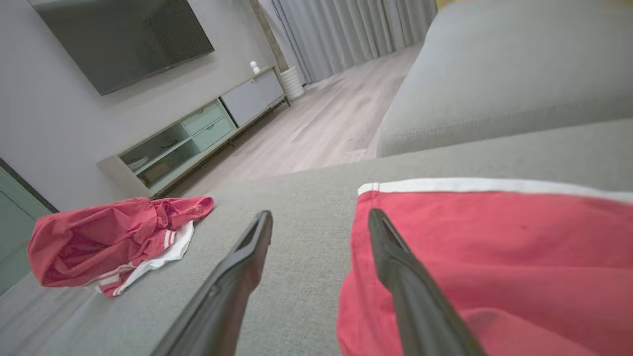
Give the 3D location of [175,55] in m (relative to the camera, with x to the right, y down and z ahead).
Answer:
(-1.270, -1.280, 2.150)

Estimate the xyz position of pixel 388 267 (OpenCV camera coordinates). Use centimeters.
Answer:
(2.4, 2.3, 8.1)

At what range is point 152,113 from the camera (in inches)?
81.44

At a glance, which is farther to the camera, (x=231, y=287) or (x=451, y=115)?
(x=451, y=115)

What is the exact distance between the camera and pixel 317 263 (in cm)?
22.7

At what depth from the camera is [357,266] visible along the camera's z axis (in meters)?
0.144

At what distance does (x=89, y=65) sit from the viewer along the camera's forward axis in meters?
1.646

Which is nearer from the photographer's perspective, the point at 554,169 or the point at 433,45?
the point at 554,169

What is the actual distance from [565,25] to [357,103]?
1521 millimetres

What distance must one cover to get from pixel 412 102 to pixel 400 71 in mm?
1958

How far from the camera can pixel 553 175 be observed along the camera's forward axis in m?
0.196

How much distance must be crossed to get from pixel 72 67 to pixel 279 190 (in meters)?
2.264

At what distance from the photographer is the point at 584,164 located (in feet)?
0.633

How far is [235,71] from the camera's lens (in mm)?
2782

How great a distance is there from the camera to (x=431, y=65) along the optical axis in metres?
0.678

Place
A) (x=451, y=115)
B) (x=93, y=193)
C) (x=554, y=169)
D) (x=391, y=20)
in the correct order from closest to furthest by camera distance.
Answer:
(x=554, y=169) → (x=451, y=115) → (x=93, y=193) → (x=391, y=20)

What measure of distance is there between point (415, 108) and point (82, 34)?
236.2 centimetres

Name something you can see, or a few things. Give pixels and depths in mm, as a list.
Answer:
- garment (495, 247): 118 mm
